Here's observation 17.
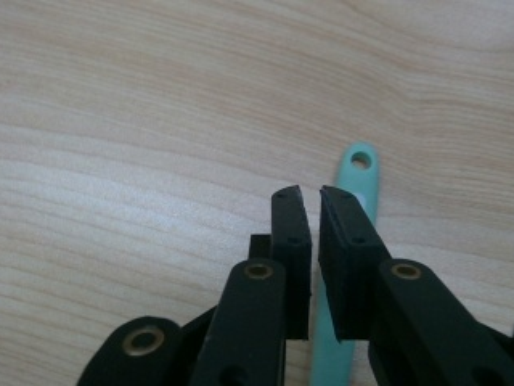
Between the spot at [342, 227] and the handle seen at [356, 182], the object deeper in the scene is the handle seen at [356, 182].
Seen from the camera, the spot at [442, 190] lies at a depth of 0.138 m.
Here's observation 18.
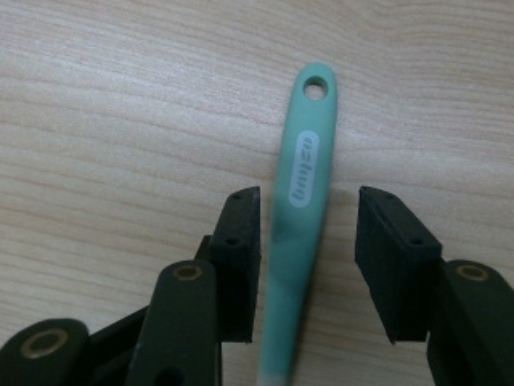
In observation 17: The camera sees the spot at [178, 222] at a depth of 0.139 m.
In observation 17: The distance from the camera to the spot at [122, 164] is 0.148 m.
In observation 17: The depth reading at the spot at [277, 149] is 0.146 m.
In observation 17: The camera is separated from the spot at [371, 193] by 0.134 m.
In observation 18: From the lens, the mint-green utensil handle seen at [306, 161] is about 0.116 m away.
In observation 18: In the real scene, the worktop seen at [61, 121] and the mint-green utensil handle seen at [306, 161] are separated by 0.088 m, point to point.
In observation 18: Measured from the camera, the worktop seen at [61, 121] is 0.129 m away.
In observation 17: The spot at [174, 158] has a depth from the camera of 0.147 m.
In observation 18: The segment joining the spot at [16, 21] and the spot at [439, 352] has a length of 0.164 m.
